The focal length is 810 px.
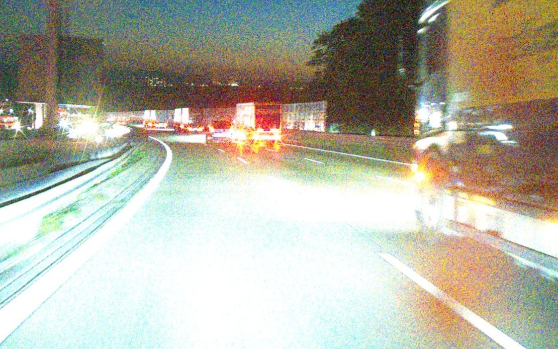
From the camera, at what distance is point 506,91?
8.35 meters

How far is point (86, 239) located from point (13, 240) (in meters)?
1.77

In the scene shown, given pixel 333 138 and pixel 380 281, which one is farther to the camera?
pixel 333 138

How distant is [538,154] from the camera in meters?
7.61

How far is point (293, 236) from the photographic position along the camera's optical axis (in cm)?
1220

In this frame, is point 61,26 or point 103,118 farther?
point 103,118

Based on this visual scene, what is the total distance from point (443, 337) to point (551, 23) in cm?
277

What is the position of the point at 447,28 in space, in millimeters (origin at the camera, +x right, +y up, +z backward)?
(2213, 1839, -10759)

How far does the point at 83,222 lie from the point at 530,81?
8.72 m

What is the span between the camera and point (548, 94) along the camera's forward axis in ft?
23.9

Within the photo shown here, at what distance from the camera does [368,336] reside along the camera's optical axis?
6356mm

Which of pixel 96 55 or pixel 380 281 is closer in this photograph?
pixel 380 281

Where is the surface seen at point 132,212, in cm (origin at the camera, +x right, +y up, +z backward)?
(-283, -70, -1561)

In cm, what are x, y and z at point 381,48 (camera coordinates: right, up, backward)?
(919, 1085, -7348)

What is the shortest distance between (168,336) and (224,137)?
66.2m

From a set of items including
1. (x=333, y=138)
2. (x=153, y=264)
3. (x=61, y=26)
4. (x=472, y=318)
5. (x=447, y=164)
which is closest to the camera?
(x=472, y=318)

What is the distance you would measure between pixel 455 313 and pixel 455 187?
10.8ft

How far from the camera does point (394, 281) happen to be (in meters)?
8.65

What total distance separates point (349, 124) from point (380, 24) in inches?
374

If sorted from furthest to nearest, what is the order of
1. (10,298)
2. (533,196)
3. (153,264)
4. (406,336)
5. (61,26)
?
(61,26) > (153,264) > (533,196) > (10,298) > (406,336)

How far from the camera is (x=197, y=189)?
72.7 feet

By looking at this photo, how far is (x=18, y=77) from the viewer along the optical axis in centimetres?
2208

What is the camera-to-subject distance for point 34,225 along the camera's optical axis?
1136cm
